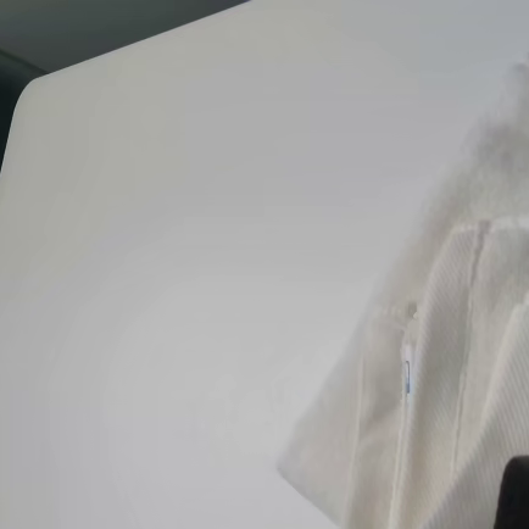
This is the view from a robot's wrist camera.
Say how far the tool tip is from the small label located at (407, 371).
19.4 cm
